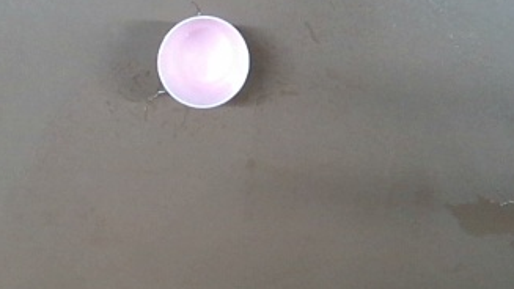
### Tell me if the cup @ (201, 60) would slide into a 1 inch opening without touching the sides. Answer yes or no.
no

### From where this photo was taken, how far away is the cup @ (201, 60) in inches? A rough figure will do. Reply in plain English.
The distance between the lens and the cup @ (201, 60) is 22 inches.

